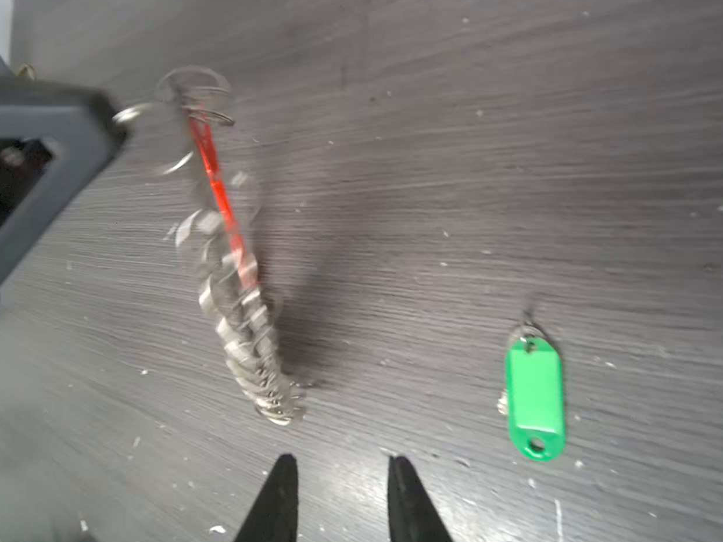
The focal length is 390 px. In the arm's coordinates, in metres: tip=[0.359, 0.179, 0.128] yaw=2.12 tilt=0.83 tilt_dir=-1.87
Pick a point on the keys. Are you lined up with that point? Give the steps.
Keys: at (534, 391)
Where the gripper would land if it went straight down: (476, 389)
Error right in the picture ~ 0.025 m
Error up in the picture ~ 0.003 m
Picture right, in the arm's axes = (cos(yaw), sin(yaw)) = (cos(2.12), sin(2.12)) = (-0.522, 0.853)
Picture up, in the arm's axes = (-sin(yaw), cos(yaw)) = (-0.853, -0.522)
Move = error right * picture right + error up * picture up = 0.025 * (-0.522, 0.853) + 0.003 * (-0.853, -0.522) = (-0.016, 0.020) m
Target = tip + move = (0.359, 0.179) + (-0.016, 0.020) = (0.343, 0.199) m
Distance to move = sqrt((-0.016)**2 + 0.020**2) = 0.026 m
Lined up (within 0.02 m)? 0.026 >= 0.02, so no
